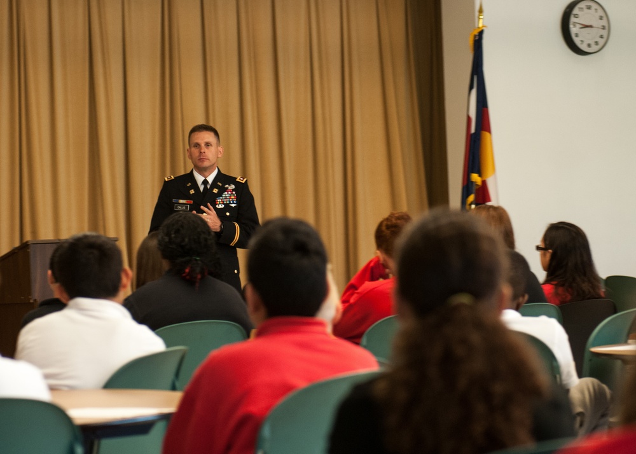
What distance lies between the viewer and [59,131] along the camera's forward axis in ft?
40.4

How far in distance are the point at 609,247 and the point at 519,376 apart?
38.0 ft

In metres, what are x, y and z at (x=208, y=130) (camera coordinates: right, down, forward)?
(-0.71, -0.63, 9.93)

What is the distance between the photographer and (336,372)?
309 cm

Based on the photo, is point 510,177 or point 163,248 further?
point 510,177

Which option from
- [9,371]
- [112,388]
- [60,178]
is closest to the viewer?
[9,371]

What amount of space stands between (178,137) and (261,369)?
10.1 metres

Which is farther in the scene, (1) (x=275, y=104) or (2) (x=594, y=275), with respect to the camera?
(1) (x=275, y=104)

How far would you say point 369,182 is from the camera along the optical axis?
14.1 m

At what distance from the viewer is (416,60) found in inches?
566

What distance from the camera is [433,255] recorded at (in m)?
2.15

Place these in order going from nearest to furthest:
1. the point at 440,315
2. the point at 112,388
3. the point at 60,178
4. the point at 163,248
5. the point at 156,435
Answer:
the point at 440,315 → the point at 112,388 → the point at 156,435 → the point at 163,248 → the point at 60,178

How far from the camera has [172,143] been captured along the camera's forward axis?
13.0 meters

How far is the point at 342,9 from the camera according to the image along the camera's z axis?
45.6ft

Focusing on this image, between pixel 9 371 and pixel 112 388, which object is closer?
pixel 9 371

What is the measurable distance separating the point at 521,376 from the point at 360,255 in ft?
38.3

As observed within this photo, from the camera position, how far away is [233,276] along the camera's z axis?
9.86 metres

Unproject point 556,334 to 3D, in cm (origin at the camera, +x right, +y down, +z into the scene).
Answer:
(78, 35, 497)

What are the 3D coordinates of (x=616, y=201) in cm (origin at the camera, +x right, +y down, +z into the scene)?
(264, -22, 1348)

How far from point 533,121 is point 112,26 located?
3625 mm

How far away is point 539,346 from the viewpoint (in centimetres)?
474

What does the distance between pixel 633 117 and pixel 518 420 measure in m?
11.9

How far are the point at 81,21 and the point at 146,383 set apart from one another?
8390 millimetres
